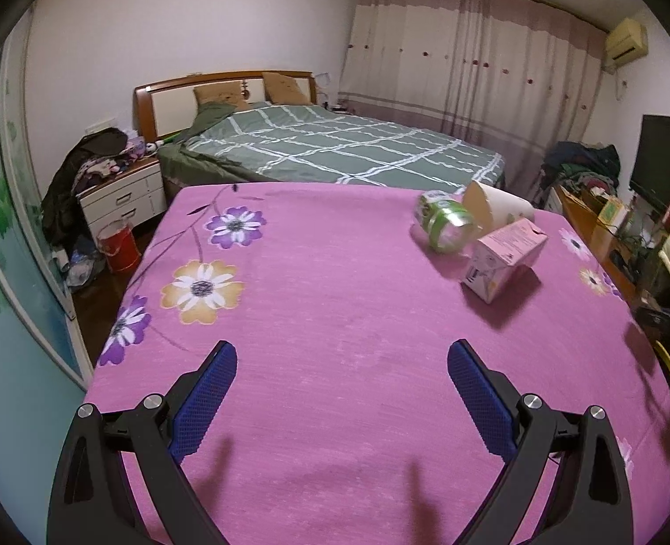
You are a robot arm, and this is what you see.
closer to camera (the spot at <565, 307> vs the spot at <250, 405>) = the spot at <250, 405>
more distant of the spot at <277, 51> / the spot at <364, 43> = the spot at <364, 43>
the spot at <565, 307> ↔ the spot at <395, 238> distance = 0.2 metres
real distance the spot at <364, 43> to the spot at <536, 197> = 2.6 metres
the spot at <536, 197> observed depth = 2.2 metres
